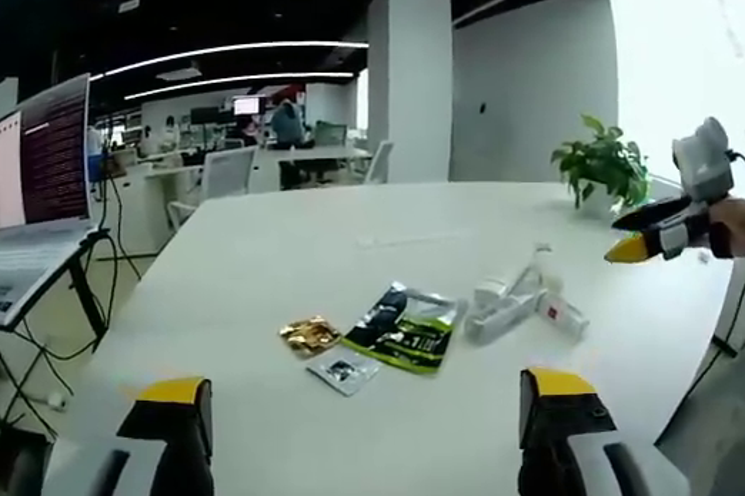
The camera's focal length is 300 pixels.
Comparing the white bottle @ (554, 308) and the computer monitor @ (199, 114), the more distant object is the computer monitor.
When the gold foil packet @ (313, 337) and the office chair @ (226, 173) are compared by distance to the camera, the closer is the gold foil packet.
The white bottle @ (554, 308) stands 0.03 metres high.
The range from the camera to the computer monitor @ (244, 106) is 4.44 metres.
